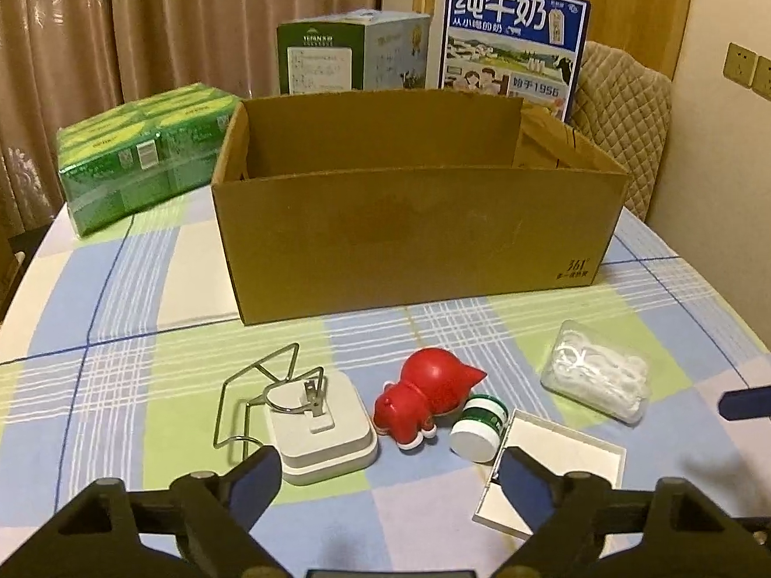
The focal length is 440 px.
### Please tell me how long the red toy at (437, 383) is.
6 centimeters

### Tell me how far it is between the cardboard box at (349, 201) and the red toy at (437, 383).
13 centimeters

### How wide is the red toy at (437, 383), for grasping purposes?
4 centimeters

